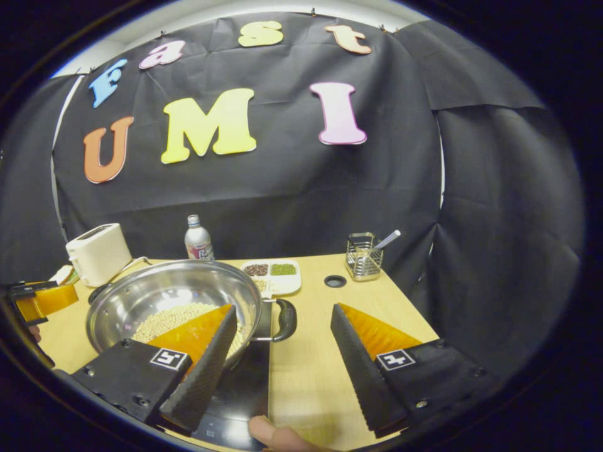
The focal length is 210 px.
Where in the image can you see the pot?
(162, 295)

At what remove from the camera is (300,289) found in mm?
454

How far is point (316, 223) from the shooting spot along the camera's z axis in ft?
2.404

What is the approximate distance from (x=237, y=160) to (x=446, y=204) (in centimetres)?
84.0

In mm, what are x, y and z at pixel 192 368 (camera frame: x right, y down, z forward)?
(-45, 70, 56)

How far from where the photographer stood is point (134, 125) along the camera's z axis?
1.664 feet

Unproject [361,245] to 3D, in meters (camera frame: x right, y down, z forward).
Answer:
(0.166, 0.059, 0.538)

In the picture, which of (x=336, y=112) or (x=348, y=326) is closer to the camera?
(x=348, y=326)

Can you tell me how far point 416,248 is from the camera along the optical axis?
0.791 meters

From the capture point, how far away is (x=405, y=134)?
0.635m

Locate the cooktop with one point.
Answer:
(244,395)

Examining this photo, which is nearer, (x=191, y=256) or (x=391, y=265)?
(x=191, y=256)

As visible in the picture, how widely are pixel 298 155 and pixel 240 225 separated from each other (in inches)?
13.81

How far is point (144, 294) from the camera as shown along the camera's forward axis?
0.270 meters

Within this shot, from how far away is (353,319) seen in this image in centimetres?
11.2

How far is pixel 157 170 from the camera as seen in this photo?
0.591 metres

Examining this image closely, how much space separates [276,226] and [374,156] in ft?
1.530

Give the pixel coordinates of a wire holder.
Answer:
(363, 256)

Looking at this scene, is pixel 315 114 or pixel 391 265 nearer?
pixel 315 114

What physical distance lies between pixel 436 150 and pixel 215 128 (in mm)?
867
